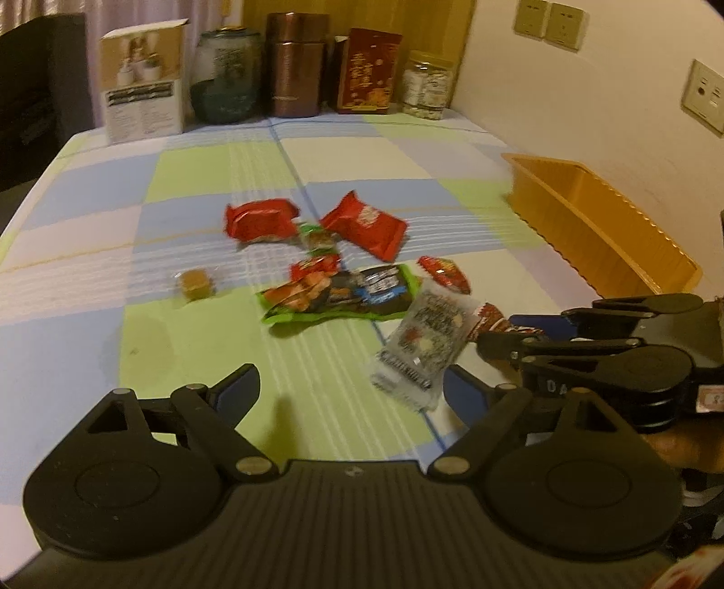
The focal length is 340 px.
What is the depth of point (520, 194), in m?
0.36
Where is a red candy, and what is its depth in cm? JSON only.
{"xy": [262, 219], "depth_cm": 26.8}
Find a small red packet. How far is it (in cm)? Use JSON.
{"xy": [365, 225], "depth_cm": 27.8}
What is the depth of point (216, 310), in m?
0.22
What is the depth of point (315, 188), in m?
0.36
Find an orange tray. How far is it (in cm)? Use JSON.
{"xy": [614, 246], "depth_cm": 24.3}
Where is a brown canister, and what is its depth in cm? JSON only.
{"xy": [295, 35], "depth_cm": 43.1}
